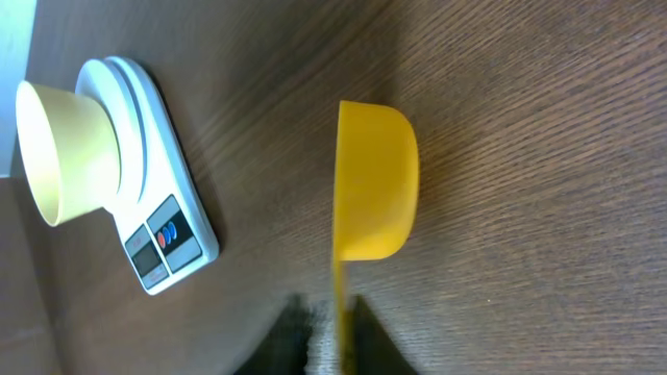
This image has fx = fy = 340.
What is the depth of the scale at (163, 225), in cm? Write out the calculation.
Real size ≈ 20.6 cm
Edge pixels: (96, 60), (182, 278)
Apparent size = √((182 - 96)² + (278 - 60)²) = 234 px
Distance = focal length × real size / apparent size = 340 × 20.6 / 234 = 29.9 cm
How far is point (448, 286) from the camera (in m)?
0.157
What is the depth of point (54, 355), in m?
0.820
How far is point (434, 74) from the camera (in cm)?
14.7
